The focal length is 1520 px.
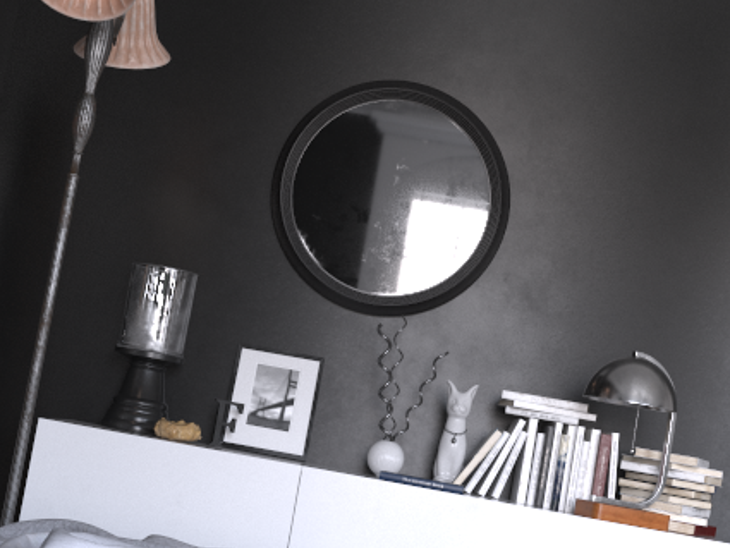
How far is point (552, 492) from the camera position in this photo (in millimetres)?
5484

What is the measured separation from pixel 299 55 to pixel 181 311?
1.15 metres

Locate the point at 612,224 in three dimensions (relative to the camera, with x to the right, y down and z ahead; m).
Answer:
(0.95, -0.19, 5.94)

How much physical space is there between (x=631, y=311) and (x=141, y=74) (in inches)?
83.4

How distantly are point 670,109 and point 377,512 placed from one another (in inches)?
79.3

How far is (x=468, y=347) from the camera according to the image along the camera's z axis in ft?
19.3

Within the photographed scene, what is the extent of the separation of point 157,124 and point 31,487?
1.58 meters

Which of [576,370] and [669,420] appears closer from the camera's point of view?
[669,420]

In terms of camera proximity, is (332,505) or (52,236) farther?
(52,236)

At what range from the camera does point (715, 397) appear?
231 inches

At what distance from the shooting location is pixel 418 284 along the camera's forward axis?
5883 mm

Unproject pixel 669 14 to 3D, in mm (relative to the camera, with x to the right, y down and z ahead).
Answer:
(1181, -1012, 6030)

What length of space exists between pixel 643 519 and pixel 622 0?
2.06 m

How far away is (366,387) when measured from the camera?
231 inches

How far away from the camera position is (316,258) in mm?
5892

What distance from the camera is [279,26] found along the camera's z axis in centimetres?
602

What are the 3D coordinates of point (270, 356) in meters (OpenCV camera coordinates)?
(-0.36, 0.32, 5.86)

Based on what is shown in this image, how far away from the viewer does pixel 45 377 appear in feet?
19.3

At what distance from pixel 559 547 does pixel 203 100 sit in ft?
7.25

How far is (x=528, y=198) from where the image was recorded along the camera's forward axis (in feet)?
19.5

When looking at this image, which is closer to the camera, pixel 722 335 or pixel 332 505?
pixel 332 505
